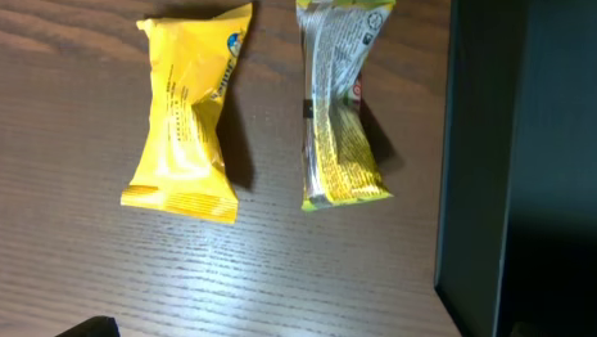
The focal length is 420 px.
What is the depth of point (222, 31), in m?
0.214
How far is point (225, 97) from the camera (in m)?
0.246
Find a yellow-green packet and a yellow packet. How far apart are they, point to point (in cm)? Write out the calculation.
Yellow-green packet: at (342, 13), depth ≈ 20.7 cm
Yellow packet: at (180, 184), depth ≈ 22.5 cm
Offset across the image ≈ 12.0 cm
Depth offset = 22.5 - 20.7 = 1.8 cm
Straight-line distance = √(offset across the image² + depth offset²) = √(12.0² + 1.8²) = 12.1 cm
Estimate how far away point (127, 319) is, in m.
0.281
